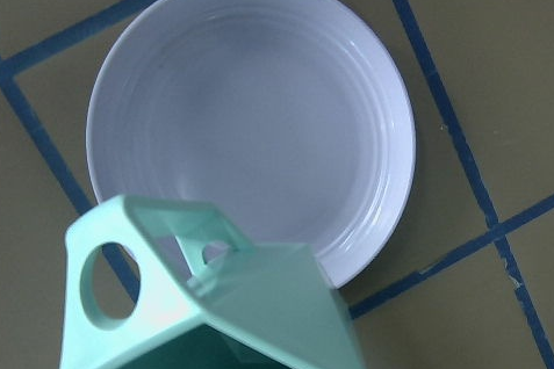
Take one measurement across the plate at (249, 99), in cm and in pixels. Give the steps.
Actual span ~ 19.2 cm
Edges: (107, 58), (412, 168)
Span in the image = sqrt((412 - 107)**2 + (168 - 58)**2) = 324 px
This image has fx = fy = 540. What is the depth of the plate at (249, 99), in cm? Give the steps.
Distance = focal length * actual span / span in the image = 540 * 19.2 / 324 = 32.0 cm
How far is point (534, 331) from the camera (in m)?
0.405
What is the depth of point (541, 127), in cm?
37.3
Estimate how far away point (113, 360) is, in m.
0.134
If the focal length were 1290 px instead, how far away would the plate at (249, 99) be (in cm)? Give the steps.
Distance = focal length * actual span / span in the image = 1290 * 19.2 / 324 = 76.4 cm
